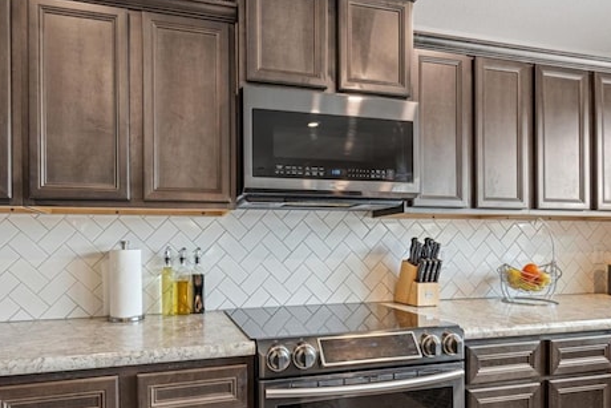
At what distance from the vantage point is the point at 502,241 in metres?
2.84

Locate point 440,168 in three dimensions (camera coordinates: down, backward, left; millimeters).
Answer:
(-174, -2331, -661)

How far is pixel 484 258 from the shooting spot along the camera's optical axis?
2.78 metres

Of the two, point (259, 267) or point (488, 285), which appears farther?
point (488, 285)

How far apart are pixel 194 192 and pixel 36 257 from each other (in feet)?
2.60

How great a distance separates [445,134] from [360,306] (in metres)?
0.96

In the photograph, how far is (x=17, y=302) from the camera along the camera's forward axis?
1.86 m

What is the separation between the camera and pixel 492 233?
282cm

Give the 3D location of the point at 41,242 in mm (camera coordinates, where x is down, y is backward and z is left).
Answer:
(173, -1929, 1185)

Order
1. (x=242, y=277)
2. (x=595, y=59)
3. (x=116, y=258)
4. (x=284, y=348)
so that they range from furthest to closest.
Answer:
1. (x=595, y=59)
2. (x=242, y=277)
3. (x=116, y=258)
4. (x=284, y=348)

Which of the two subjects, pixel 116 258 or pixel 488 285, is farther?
pixel 488 285

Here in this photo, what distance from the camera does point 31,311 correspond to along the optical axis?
188 centimetres

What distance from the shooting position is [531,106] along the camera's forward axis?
2555 mm

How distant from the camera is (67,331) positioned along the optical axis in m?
1.68

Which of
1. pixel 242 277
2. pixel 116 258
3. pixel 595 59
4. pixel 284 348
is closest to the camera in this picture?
pixel 284 348

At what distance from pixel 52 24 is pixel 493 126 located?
210 cm

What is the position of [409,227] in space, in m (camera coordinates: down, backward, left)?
(0.14, -2.63, -0.58)

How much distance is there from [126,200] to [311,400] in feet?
3.43

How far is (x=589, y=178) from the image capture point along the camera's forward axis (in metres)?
2.66

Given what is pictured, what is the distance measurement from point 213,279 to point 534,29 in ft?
8.27

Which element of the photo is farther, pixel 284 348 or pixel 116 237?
pixel 116 237

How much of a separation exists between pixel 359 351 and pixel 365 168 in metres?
0.79

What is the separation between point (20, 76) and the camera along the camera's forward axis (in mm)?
1651
